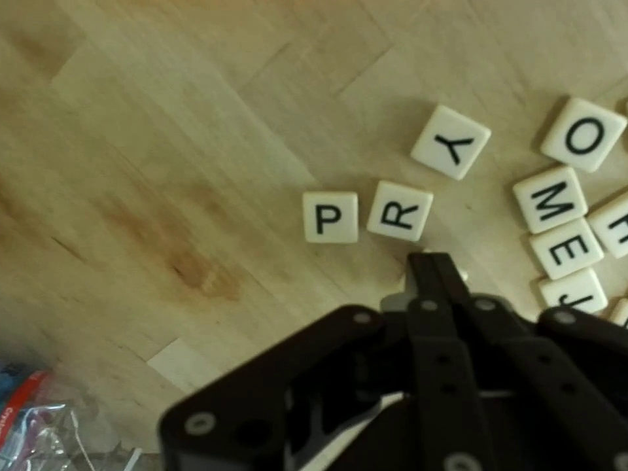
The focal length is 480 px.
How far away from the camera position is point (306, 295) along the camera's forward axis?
188mm

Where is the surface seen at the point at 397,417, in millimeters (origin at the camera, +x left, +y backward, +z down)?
(-16, -89, 34)

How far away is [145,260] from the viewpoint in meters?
0.192

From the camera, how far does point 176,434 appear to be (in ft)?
0.273

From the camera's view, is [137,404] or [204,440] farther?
[137,404]

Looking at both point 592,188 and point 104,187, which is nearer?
point 592,188

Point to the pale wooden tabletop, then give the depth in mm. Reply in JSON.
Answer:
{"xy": [231, 163], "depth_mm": 167}

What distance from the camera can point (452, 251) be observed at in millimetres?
170

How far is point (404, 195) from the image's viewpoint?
0.159m

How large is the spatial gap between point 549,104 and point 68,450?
0.223m

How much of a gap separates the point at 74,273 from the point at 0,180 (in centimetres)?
4.3

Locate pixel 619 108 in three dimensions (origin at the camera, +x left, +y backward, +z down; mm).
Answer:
(-92, -140, -38)

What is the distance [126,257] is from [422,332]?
129mm

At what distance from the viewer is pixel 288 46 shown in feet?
0.483

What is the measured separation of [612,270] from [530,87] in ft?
0.239

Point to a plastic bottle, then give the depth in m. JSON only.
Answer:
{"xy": [44, 436], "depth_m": 0.194}

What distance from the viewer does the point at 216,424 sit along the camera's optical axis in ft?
0.283

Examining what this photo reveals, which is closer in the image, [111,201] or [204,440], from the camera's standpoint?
[204,440]

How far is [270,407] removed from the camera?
0.298ft
